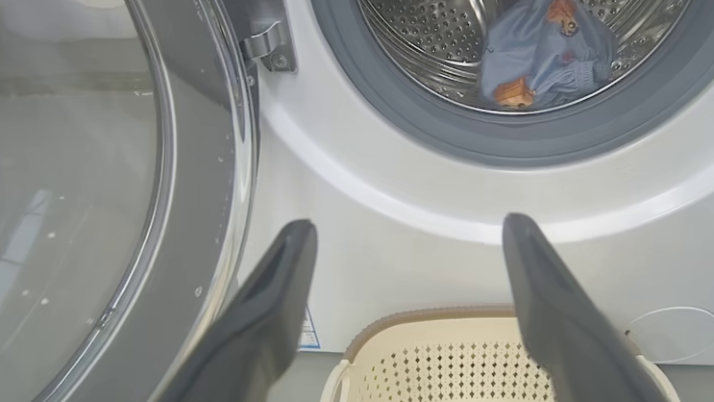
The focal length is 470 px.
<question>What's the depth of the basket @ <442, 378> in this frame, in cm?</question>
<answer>55.1</answer>
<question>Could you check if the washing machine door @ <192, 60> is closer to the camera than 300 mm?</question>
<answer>Yep</answer>
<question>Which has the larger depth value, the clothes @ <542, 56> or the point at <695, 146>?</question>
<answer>clothes @ <542, 56></answer>
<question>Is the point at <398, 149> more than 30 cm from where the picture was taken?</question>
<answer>Yep</answer>
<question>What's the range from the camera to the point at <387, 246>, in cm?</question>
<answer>48.3</answer>
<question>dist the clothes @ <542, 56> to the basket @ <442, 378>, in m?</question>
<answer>0.372</answer>
